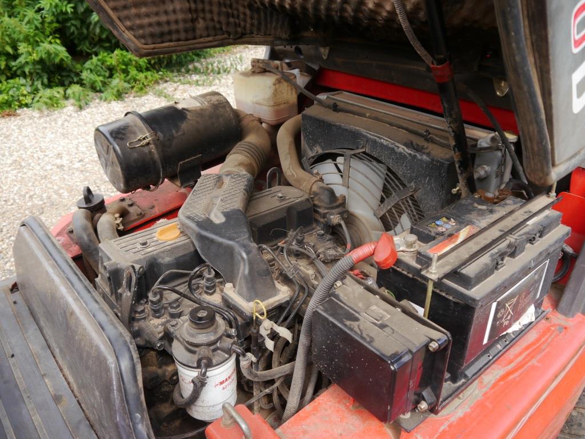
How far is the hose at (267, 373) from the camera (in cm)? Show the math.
Edge pixels: (239, 362), (293, 372)
Real size ≈ 8.2 cm
Apparent size = √((293 - 239)² + (372 - 362)²) = 55 px
Focal length ≈ 470 px
Depth = focal length × real size / apparent size = 470 × 8.2 / 55 = 70.1 cm
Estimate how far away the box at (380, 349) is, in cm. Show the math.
Edge pixels: (312, 319), (441, 392)
Real size ≈ 20.5 cm
Apparent size = √((441 - 312)² + (392 - 319)²) = 148 px
Depth = focal length × real size / apparent size = 470 × 20.5 / 148 = 65.1 cm
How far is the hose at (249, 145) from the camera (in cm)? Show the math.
Edge pixels: (240, 110), (222, 173)
Real size ≈ 17.4 cm
Apparent size = √((240 - 222)² + (173 - 110)²) = 66 px
Depth = focal length × real size / apparent size = 470 × 17.4 / 66 = 123.9 cm
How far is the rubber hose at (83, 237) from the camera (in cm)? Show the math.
Edge pixels: (79, 208), (96, 273)
Real size ≈ 15.7 cm
Apparent size = √((96 - 79)² + (273 - 208)²) = 67 px
Depth = focal length × real size / apparent size = 470 × 15.7 / 67 = 110.1 cm
